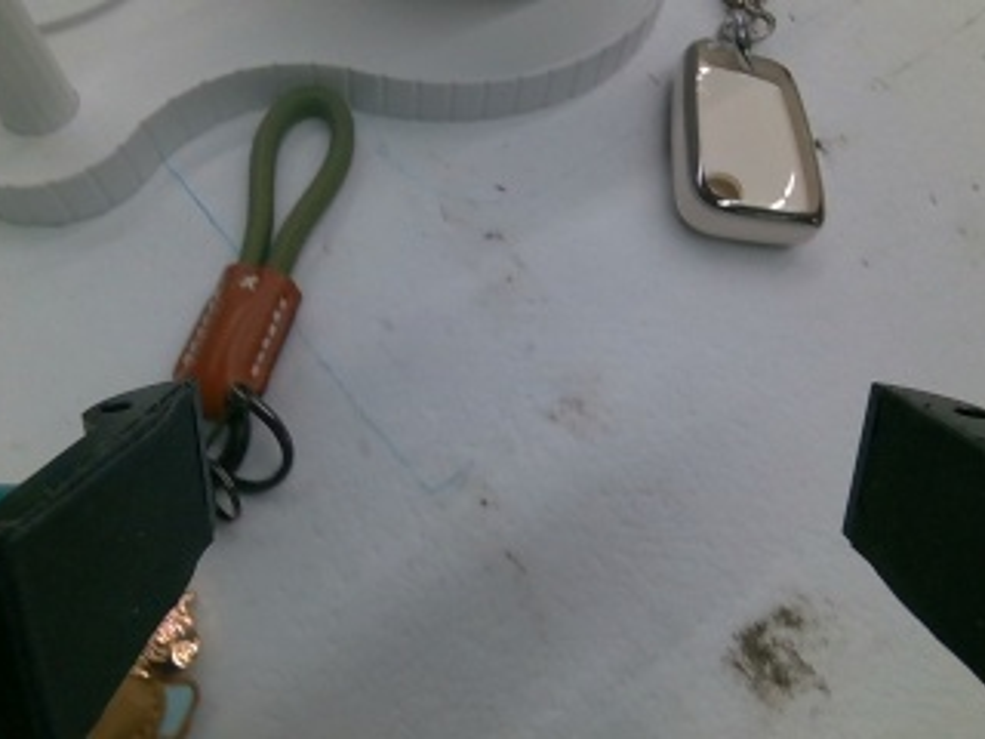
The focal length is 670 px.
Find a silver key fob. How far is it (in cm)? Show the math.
Pixel: (749, 189)
Edge pixels: (672, 143), (811, 143)
Apparent size = 811 - 672 = 139 px
Real size ≈ 4.2 cm
Distance = focal length * real size / apparent size = 670 * 4.2 / 139 = 20.2 cm
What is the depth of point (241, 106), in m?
0.20
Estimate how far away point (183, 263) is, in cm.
17.8
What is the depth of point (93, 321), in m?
0.17
